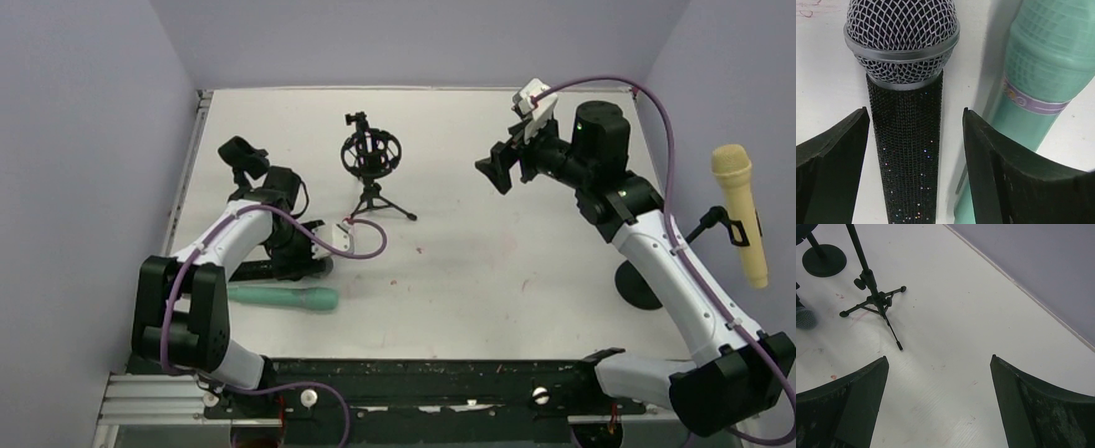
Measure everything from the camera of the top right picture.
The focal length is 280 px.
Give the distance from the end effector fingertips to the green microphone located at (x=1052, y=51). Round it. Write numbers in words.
Three inches.

